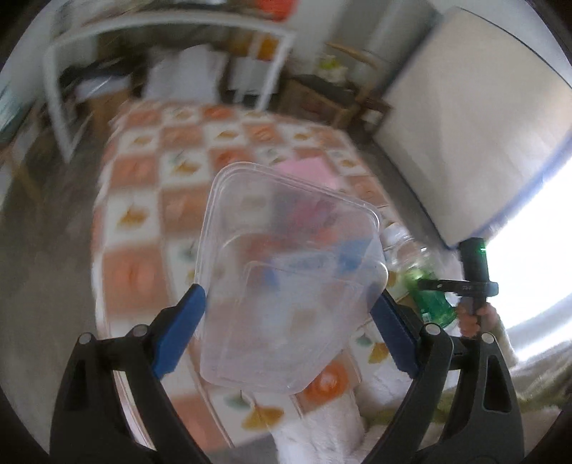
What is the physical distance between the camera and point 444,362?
1.88 inches

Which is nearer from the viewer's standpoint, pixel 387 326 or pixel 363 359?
pixel 387 326

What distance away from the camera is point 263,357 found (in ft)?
0.377

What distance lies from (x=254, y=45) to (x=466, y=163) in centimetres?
170.3

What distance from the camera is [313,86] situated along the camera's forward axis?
1.112 meters

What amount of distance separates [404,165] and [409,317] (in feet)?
6.394

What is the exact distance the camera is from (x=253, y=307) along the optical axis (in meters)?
0.098

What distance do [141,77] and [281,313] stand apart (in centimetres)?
137.5

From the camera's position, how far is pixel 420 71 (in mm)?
1304

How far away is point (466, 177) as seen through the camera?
119.5 centimetres

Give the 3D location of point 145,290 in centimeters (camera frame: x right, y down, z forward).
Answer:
(-17.6, 7.8, 22.2)

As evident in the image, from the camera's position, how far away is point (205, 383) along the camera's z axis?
0.622ft

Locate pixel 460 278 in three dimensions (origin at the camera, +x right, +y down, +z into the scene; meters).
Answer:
(1.328, 0.390, 1.269)

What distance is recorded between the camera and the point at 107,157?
310 mm

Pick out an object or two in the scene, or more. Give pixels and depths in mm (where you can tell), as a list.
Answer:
- patterned table [143, 214]: 276 mm
- clear plastic food container [282, 221]

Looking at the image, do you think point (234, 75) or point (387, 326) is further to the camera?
point (234, 75)

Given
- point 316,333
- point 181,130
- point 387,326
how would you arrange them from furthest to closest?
1. point 181,130
2. point 316,333
3. point 387,326

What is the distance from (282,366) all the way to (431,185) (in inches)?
72.21
